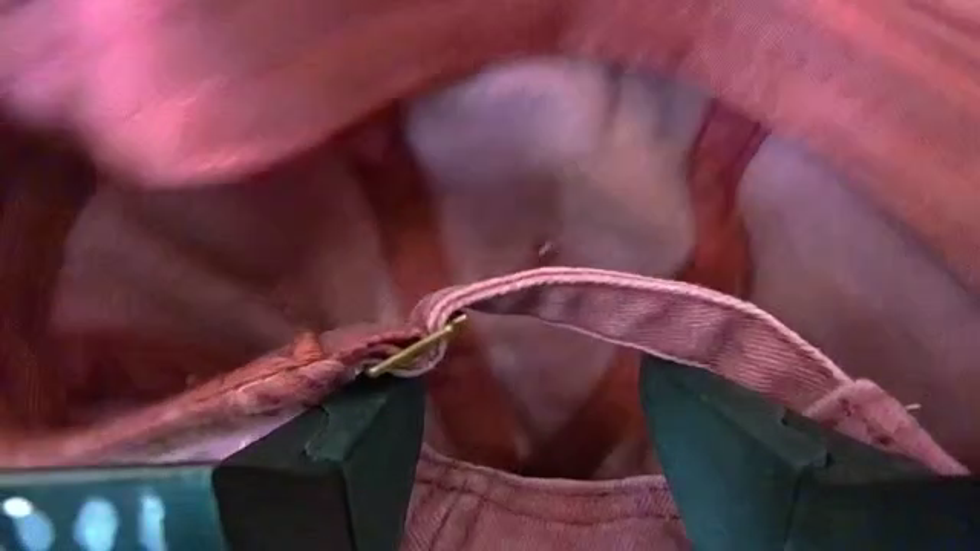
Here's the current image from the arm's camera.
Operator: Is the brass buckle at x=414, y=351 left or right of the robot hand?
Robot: left
